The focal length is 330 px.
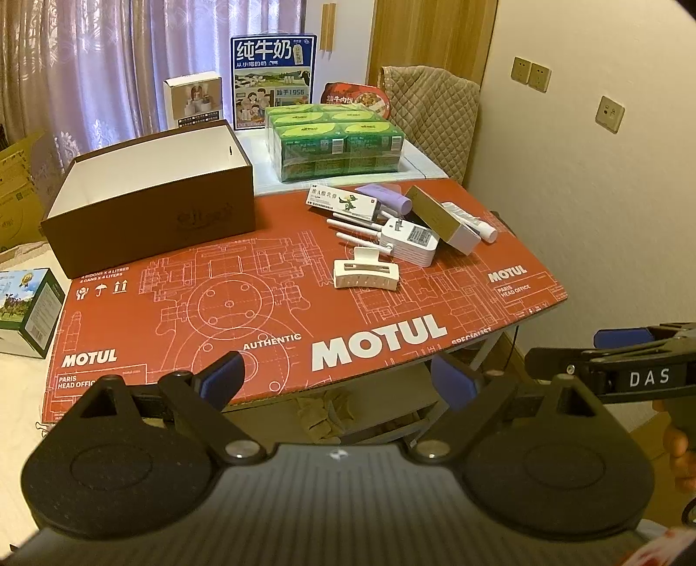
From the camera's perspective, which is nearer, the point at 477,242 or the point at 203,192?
the point at 203,192

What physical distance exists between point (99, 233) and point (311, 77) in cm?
68.6

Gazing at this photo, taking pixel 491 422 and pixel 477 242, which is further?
pixel 477 242

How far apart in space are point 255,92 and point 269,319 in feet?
2.269

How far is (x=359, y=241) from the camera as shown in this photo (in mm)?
487

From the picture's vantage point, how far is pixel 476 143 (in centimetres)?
116.7

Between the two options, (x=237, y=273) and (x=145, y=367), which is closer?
(x=145, y=367)

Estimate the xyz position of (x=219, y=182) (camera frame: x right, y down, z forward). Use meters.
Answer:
(-0.171, -0.134, 0.432)

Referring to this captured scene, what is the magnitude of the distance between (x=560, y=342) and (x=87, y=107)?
8.135 feet

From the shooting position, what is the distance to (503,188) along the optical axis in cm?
110.4

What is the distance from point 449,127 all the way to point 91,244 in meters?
1.147

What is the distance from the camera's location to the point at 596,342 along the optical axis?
0.208 meters

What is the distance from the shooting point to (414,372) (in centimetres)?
80.2

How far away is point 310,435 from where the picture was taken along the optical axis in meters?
0.649

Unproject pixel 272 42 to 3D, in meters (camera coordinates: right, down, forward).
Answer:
(-0.172, -0.613, 0.679)

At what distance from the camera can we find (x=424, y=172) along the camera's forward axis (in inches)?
28.62

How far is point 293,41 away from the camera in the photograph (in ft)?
2.265

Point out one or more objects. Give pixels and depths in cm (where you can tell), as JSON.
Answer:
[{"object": "white tube", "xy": [472, 221]}, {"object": "open brown box", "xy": [148, 205], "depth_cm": 39.8}, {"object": "green-printed medicine carton", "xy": [344, 203], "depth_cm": 53.4}, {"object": "white plug-in router", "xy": [407, 242], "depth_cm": 47.2}, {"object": "red printed cardboard sheet", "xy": [279, 314], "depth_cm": 40.1}, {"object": "lilac tube", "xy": [385, 196], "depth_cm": 53.0}]
